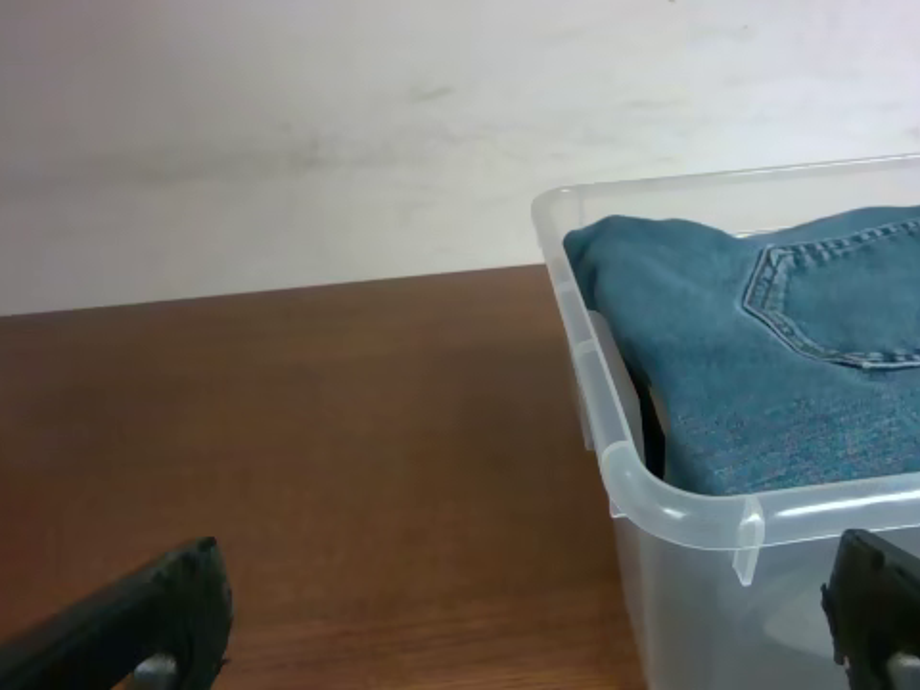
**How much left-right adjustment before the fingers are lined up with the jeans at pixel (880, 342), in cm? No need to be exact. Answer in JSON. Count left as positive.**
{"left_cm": -14}

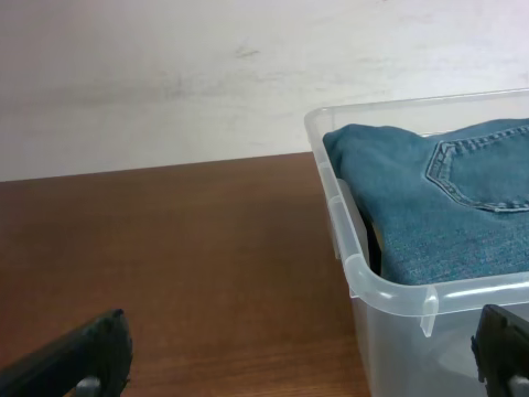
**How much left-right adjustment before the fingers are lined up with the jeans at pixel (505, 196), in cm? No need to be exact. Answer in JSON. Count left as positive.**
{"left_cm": -14}

